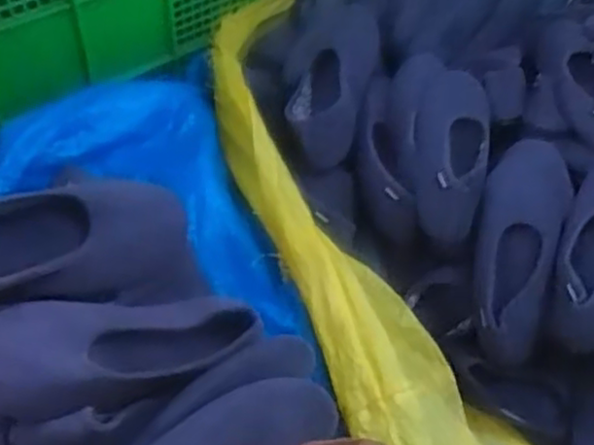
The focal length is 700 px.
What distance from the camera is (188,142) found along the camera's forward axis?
3.064 feet

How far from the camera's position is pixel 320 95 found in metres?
1.001

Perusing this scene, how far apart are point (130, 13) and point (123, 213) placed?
60.2 cm

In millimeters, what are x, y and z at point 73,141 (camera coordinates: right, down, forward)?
(-265, -96, 841)

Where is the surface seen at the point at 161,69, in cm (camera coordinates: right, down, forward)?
(-21.8, -24.7, 114.4)

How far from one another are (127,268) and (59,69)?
461 mm

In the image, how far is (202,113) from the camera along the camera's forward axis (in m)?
0.967

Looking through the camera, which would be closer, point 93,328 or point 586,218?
point 93,328

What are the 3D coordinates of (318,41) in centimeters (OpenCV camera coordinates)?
(3.1, -26.3, 102.4)

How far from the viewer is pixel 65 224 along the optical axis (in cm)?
63.0

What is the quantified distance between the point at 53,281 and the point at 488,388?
0.548 metres

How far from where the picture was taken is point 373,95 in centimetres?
97.6

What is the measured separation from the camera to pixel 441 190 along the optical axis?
0.894 m

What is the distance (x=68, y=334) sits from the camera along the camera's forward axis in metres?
0.589

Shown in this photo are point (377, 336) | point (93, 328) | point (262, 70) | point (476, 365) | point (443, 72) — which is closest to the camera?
point (93, 328)

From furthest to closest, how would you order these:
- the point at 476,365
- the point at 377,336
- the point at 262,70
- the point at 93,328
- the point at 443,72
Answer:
the point at 262,70 > the point at 443,72 > the point at 476,365 > the point at 377,336 > the point at 93,328

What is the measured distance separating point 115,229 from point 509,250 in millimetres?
512

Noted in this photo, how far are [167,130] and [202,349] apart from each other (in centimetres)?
41.3

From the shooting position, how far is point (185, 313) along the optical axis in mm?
658

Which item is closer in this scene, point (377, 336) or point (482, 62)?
point (377, 336)

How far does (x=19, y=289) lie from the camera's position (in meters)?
0.597

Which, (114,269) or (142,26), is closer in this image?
(114,269)

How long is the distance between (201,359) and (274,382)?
0.068 m
